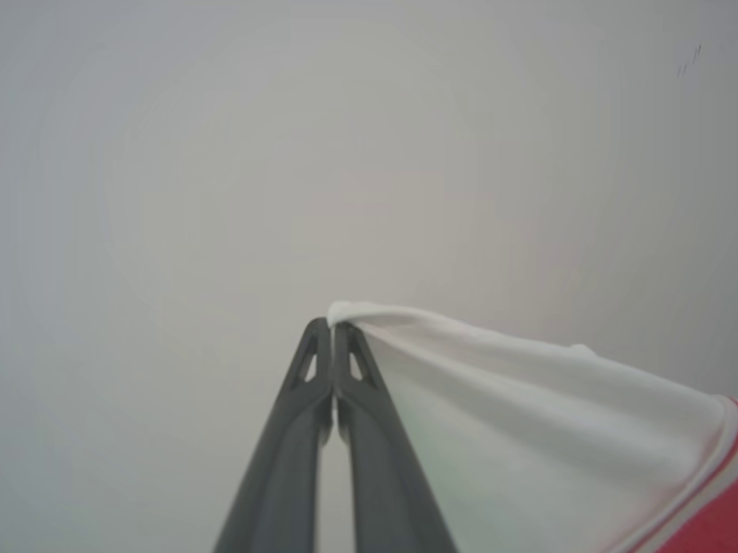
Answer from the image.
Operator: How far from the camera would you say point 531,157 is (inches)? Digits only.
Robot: 15.3
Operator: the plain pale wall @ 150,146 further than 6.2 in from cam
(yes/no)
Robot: yes
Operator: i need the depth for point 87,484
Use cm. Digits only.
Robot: 41.3
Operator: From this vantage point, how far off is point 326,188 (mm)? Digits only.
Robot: 414
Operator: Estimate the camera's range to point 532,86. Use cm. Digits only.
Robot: 37.5
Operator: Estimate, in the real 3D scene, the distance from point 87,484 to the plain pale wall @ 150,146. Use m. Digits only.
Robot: 0.381
